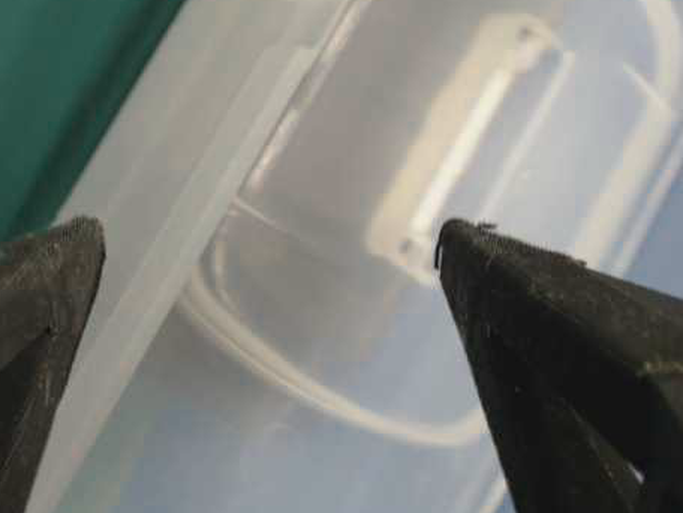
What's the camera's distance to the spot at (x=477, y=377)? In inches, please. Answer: Somewhere near 6.0 inches.
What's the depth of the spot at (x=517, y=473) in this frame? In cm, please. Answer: The depth is 13.6 centimeters.
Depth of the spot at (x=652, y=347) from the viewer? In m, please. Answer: The spot at (x=652, y=347) sits about 0.103 meters away.
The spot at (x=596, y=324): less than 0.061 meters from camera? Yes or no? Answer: No.
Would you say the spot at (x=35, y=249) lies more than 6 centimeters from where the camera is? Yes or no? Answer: Yes.
